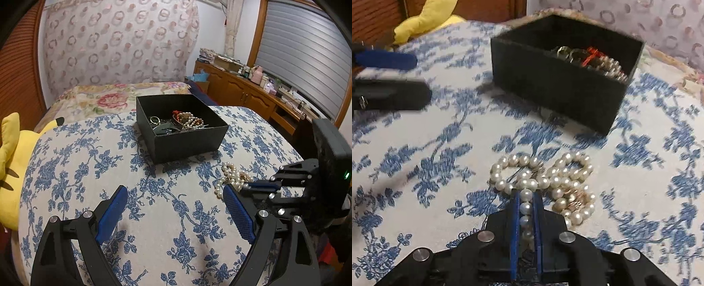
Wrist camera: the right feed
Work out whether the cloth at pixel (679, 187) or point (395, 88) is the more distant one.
In terms of distance to the camera, between the cloth at pixel (679, 187) and point (395, 88) the larger belongs to the cloth at pixel (679, 187).

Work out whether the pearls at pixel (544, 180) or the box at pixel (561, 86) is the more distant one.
In terms of distance to the camera, between the pearls at pixel (544, 180) and the box at pixel (561, 86) the larger belongs to the box.

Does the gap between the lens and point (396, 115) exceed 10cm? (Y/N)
Y

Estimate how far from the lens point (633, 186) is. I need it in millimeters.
Along the camera's viewing axis, point (633, 186) is 144mm out.

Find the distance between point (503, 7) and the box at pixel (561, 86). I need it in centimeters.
Point (503, 7) and the box at pixel (561, 86) are 122.9cm apart.

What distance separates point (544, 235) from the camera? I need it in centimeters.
The camera sees point (544, 235) at a depth of 8.2cm.

